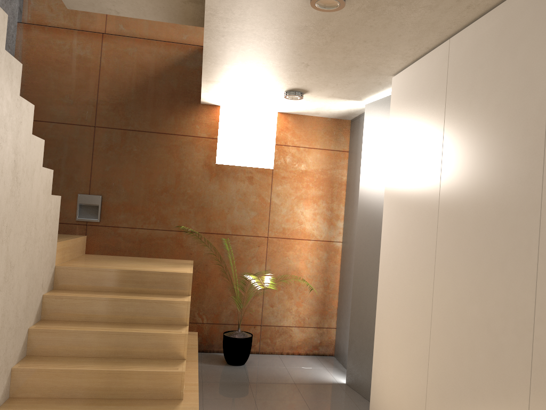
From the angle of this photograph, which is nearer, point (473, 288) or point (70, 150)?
point (473, 288)

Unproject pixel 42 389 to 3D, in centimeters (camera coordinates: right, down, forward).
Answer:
(-142, 114, 292)

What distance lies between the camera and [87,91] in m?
4.66

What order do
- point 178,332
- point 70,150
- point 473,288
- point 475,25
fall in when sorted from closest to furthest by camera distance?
point 473,288
point 475,25
point 178,332
point 70,150

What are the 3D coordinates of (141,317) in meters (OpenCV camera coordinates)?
(-0.97, 0.84, 3.51)

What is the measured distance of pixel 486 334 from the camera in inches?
84.8

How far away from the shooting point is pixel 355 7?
2.42 m

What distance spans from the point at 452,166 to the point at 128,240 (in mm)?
3274

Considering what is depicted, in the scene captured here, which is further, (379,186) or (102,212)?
(102,212)

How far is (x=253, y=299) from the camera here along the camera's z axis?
4.90 m

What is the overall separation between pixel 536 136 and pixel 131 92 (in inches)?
151

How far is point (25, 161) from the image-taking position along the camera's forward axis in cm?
285

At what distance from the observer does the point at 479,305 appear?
222 cm

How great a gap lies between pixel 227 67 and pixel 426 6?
1.65 metres

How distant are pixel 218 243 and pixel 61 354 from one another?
6.48ft

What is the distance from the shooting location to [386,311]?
10.7ft

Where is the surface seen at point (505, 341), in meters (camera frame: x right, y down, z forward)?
(0.99, 0.58, 2.02)

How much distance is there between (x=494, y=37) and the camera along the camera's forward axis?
227 cm

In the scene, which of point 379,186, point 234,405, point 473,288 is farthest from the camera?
point 379,186

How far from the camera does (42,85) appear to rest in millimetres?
4593

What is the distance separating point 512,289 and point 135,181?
12.0ft

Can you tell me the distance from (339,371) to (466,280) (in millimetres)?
2526

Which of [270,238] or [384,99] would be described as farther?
[270,238]
